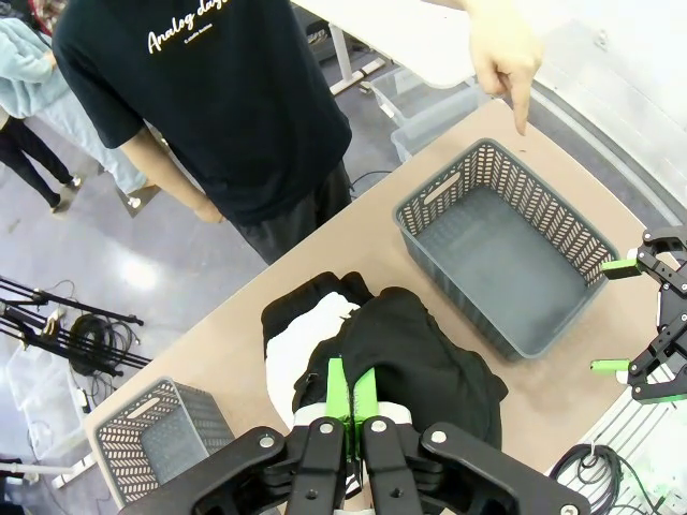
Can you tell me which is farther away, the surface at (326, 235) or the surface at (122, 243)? surface at (122, 243)
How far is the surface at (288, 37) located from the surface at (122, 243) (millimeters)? 1870
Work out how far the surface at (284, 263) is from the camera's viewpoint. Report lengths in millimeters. 727
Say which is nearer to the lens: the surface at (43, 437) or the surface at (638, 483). surface at (638, 483)
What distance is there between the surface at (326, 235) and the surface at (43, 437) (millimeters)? 2156
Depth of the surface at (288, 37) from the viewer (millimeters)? 604
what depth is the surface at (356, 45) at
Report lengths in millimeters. 2229
